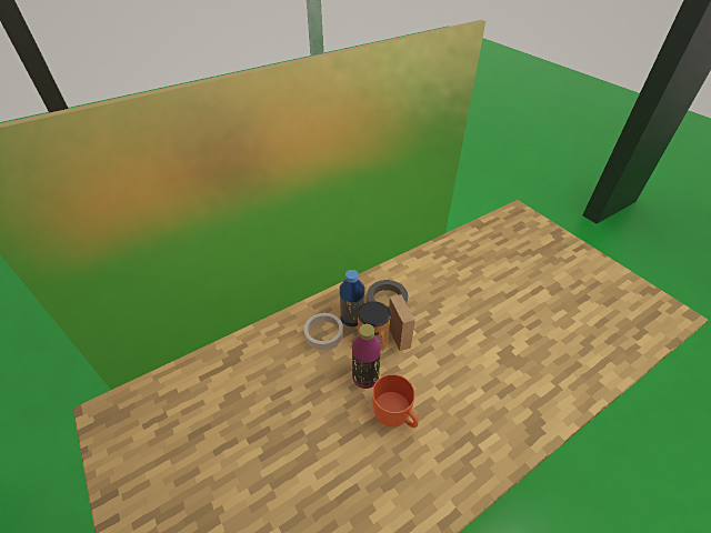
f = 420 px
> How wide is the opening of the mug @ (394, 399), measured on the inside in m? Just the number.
0.081
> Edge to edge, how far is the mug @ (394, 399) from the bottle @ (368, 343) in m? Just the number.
0.023
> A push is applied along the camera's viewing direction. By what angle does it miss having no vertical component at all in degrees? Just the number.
44
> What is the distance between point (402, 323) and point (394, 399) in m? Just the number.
0.162
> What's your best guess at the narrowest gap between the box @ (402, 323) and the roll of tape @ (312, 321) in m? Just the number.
0.113
